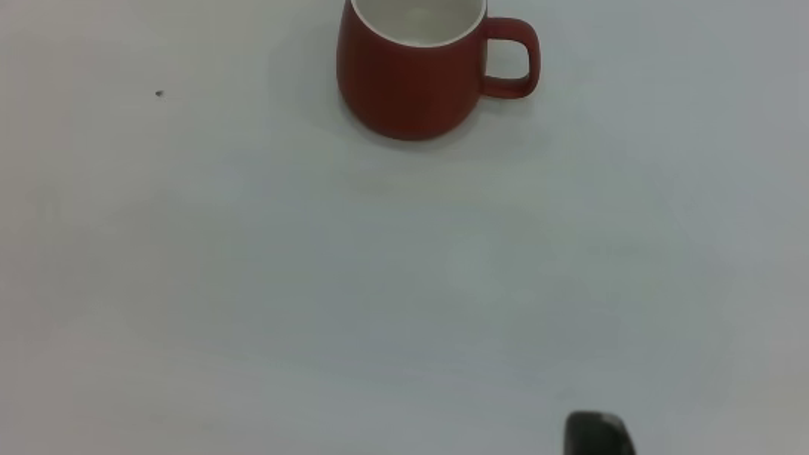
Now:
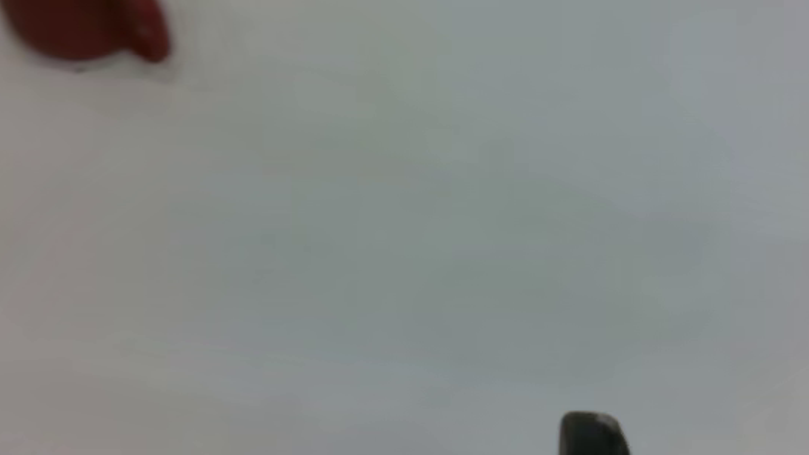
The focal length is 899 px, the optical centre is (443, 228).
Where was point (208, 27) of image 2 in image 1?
[290, 43]
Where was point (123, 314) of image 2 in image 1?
[204, 336]
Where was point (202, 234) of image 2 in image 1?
[284, 253]
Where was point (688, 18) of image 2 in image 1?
[789, 30]
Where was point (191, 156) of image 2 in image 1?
[273, 173]
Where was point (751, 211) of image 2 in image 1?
out of view
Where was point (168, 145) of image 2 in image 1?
[250, 162]
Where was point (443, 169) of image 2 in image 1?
[533, 187]
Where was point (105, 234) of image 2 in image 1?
[186, 253]
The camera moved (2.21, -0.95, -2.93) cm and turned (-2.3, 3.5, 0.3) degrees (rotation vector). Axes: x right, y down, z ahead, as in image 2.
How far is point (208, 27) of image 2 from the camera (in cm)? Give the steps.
Match in image 1: (290, 43)
Lens distortion: small
Corrected for the turn = (290, 43) rotated by (2.3, -3.5, -0.3) degrees = (230, 3)
Shift in y = 3 - 27 = -24 px
Pixels from centre = 3 - 228 = -225 px
Depth = (focal length * move down - pixels from centre * move ahead) / shift = (899 * (-0.95) - (-225) * (-2.93)) / (-24) = (-854.05 - 659.25) / (-24) = -1513.3 / (-24) = 63.1 cm
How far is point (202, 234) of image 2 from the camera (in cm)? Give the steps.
Match in image 1: (284, 253)
Lens distortion: small
Corrected for the turn = (284, 253) rotated by (2.3, -3.5, -0.3) degrees = (227, 218)
Shift in x = 227 - 202 = 25 px
Pixels from centre = 227 - 443 = -216 px
Depth = (focal length * move right - pixels from centre * move ahead) / shift = (899 * 2.21 - (-216) * (-2.93)) / 25 = (1986.79 - 632.88) / 25 = 1353.91 / 25 = 54.2 cm
